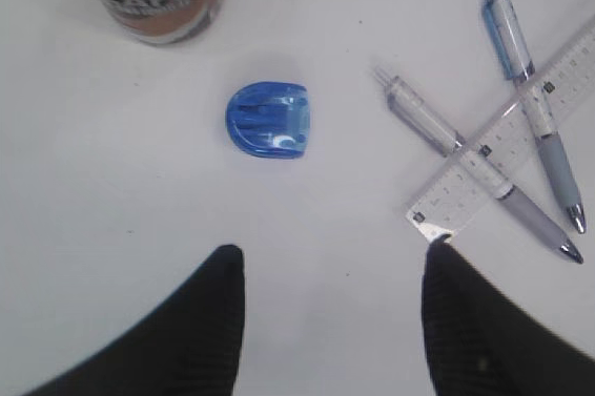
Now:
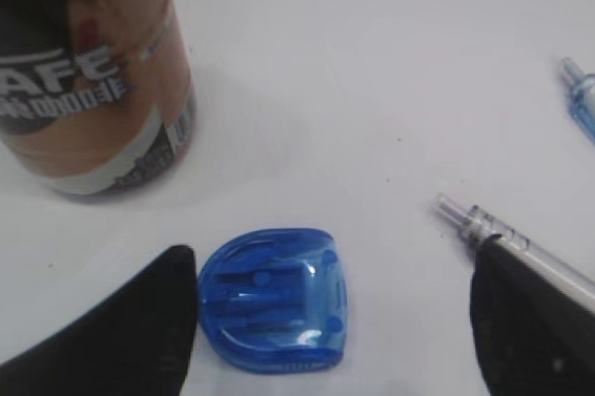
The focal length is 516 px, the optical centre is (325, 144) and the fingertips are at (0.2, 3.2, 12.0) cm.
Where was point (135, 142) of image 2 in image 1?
[191, 22]
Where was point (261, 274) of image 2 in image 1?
[262, 107]
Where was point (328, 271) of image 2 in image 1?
[300, 110]
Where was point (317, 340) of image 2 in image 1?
[291, 145]
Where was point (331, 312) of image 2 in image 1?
[300, 131]
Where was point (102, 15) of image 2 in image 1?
out of view
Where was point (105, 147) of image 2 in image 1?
[175, 25]
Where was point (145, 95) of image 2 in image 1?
[201, 0]
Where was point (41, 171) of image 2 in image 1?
[134, 32]
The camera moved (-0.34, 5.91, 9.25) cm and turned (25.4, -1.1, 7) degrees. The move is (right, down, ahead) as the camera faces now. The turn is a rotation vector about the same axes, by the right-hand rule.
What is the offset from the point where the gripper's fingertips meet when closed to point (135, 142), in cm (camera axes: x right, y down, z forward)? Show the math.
In image 1: (191, 22)
Lens distortion: small
Corrected for the turn = (191, 22) rotated by (-25.4, 1.1, -7) degrees = (202, 271)
Shift in y = 271 − 142 = 129 px
Pixels from centre = 271 − 144 = 127 px
Depth = (focal length × move down − pixels from centre × move ahead) ÷ shift = (516 × 5.91 − 127 × 9.25) ÷ 129 = (3049.56 − 1174.75) ÷ 129 = 1874.81 ÷ 129 = 14.5 cm
Right of the camera = (x − centre x) × depth ÷ focal length = (135 − 325) × 14.5 ÷ 516 = -5.3 cm
Down from the camera = (y − centre y) × depth ÷ focal length = (142 − 144) × 14.5 ÷ 516 = -0.1 cm
From the fingertips = (right, down, depth) − fingertips = (-5.3, -0.1, 14.5) − (0.2, 3.2, 12.0) = (-5.5, -3.3, 2.5) cm
Between the fingers? no
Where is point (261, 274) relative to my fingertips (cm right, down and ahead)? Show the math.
In image 1: (262, 107)
Lens distortion: small
Corrected for the turn = (262, 107) rotated by (-25.4, 1.1, -7) degrees = (278, 353)
Shift in y = 353 − 274 = 79 px
Pixels from centre = 353 − 144 = 209 px
Depth = (focal length × move down − pixels from centre × move ahead) ÷ shift = (516 × 5.91 − 209 × 9.25) ÷ 79 = (3049.56 − 1933.25) ÷ 79 = 1116.31 ÷ 79 = 14.1 cm
Right of the camera = (x − centre x) × depth ÷ focal length = (261 − 325) × 14.1 ÷ 516 = -1.7 cm
Down from the camera = (y − centre y) × depth ÷ focal length = (274 − 144) × 14.1 ÷ 516 = 3.6 cm
From the fingertips = (right, down, depth) − fingertips = (-1.7, 3.6, 14.1) − (0.2, 3.2, 12.0) = (-1.9, 0.4, 2.1) cm
Between the fingers? no
